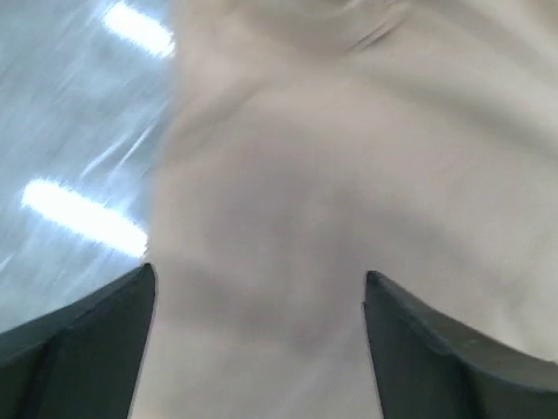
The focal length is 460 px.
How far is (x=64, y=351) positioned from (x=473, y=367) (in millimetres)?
74

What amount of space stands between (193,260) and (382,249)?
0.279 ft

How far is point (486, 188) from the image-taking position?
0.208 m

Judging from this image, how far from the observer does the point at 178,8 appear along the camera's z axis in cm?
18.2

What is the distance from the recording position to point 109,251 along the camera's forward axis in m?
0.195

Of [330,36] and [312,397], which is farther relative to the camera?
[312,397]

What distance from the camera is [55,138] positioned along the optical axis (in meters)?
0.185

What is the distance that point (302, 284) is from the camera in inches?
8.13

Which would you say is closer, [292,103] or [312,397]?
[292,103]

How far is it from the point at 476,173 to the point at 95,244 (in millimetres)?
171

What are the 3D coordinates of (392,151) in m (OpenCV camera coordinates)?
(0.050, -0.025, 0.201)

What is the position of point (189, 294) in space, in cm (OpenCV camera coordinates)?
(-4.0, 3.8, 20.2)

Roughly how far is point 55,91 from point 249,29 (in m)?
0.081

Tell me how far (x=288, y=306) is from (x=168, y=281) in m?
0.055

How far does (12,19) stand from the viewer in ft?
0.578

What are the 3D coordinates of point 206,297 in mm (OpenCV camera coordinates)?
(-33, 39, 203)

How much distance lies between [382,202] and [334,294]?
1.86 inches

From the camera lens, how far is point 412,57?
0.641 feet

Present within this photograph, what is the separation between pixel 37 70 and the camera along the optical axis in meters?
0.180

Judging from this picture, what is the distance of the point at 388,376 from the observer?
0.118 m
